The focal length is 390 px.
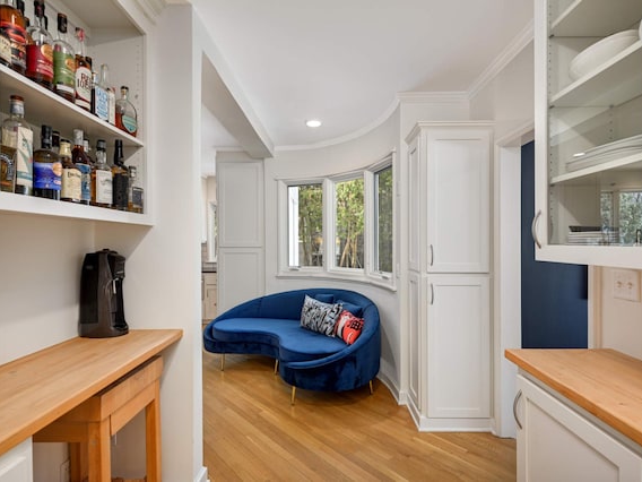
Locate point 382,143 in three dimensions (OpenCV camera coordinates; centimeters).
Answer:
(58, -92, 369)

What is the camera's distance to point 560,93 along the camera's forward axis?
1.37 meters

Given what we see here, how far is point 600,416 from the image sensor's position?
0.98 meters

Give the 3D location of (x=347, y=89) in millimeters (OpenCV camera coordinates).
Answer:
(205, -1166, 3033)

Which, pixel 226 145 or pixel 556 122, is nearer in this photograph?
pixel 556 122

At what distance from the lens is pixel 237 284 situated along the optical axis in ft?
16.4

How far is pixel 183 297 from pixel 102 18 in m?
1.27

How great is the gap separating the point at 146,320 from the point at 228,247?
10.3 ft

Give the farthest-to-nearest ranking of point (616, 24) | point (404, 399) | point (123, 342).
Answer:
point (404, 399), point (123, 342), point (616, 24)

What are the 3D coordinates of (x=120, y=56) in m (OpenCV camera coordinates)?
(-0.92, -0.85, 1.81)

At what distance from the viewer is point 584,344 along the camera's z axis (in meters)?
2.49

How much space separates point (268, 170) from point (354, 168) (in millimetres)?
1244

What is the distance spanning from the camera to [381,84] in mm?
2906

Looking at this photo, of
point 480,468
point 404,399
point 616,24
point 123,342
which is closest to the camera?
point 616,24

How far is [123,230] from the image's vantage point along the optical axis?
1878 mm

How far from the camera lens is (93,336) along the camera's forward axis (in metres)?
1.74

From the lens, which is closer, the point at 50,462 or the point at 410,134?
the point at 50,462

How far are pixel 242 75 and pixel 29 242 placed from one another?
179 cm

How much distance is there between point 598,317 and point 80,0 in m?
2.44

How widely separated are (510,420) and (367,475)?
41.6 inches

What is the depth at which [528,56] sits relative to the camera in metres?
2.21

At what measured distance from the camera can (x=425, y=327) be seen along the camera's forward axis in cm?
267

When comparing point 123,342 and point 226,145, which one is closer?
point 123,342
